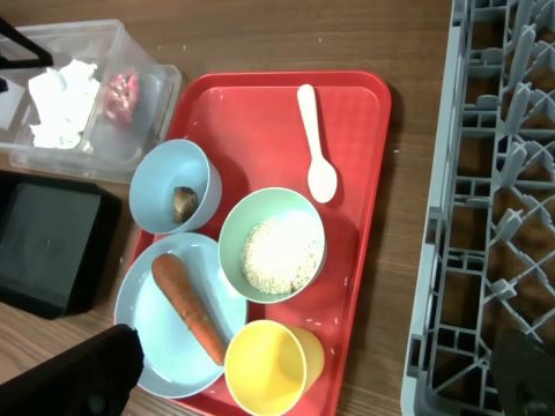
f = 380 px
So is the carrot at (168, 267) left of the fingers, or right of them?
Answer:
Left.
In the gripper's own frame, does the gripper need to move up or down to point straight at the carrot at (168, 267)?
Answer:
Down.
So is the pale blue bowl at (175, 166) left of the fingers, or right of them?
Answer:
Left.
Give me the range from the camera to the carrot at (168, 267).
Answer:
Approx. 16.9 in.
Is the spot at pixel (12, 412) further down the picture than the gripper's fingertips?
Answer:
Yes.
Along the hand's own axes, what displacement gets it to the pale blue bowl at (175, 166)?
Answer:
Left 7.0 in; down 3.1 in; forward 14.9 in.
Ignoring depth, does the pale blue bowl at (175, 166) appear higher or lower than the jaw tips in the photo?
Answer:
Higher.
